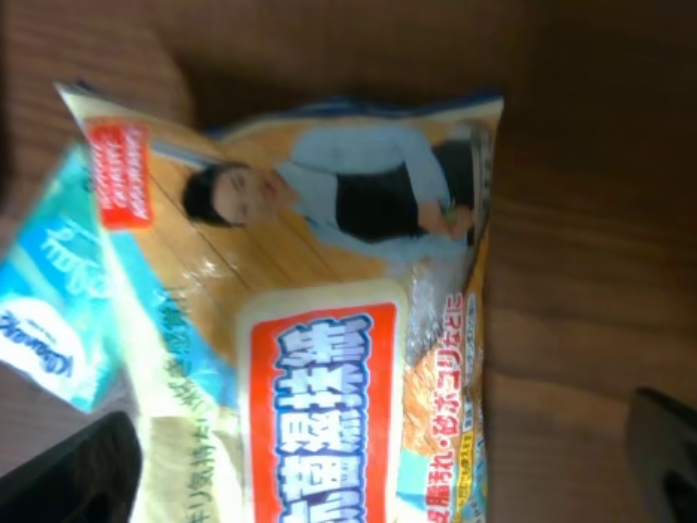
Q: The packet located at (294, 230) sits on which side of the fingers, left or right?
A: left
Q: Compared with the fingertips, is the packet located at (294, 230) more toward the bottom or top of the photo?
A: top
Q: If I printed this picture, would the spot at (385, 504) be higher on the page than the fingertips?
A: no
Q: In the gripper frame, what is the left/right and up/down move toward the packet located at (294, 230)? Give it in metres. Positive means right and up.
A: [-0.019, 0.027]
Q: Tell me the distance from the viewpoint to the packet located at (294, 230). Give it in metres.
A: 0.127
